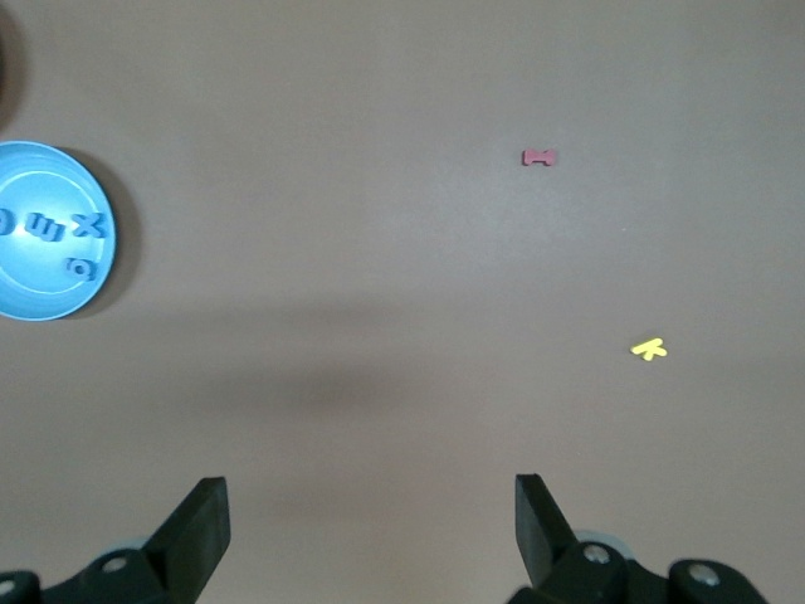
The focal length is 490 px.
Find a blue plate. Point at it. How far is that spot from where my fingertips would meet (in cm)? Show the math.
Where the fingertips would meet: pixel (373, 481), depth ≈ 16.4 cm
Blue plate: pixel (57, 220), depth ≈ 54.1 cm
Forward = object depth - fingertip depth = 54.1 - 16.4 = 37.7 cm
Right of the fingertips ≈ -38.0 cm
Down from the fingertips ≈ -15.3 cm
Total distance = sqrt(forward^2 + right^2 + down^2) = sqrt(37.7^2 + (-38.0)^2 + (-15.3)^2) = 55.7 cm
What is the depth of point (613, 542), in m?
0.566
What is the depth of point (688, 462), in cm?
56.0
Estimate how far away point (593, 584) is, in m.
0.094
